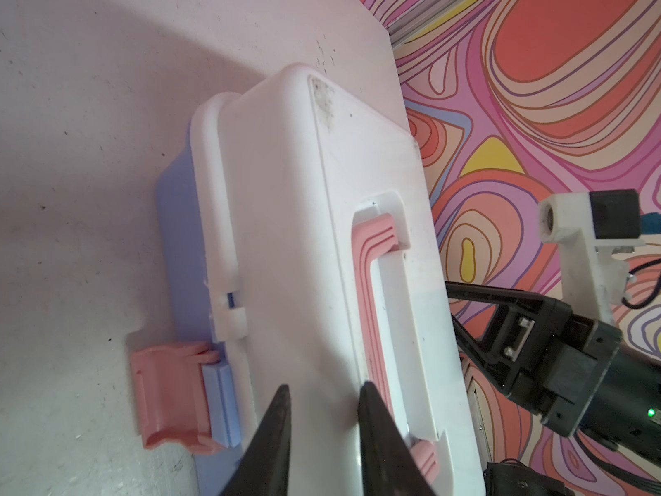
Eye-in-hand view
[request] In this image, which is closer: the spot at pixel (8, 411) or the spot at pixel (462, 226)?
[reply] the spot at pixel (8, 411)
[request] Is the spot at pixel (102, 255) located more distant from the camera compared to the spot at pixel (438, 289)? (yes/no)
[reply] no
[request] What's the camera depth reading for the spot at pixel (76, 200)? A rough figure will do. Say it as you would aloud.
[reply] one hundred forty-three millimetres
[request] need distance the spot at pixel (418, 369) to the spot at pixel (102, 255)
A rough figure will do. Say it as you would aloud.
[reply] one hundred seventy-nine millimetres
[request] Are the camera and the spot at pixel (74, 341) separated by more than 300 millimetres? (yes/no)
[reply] no
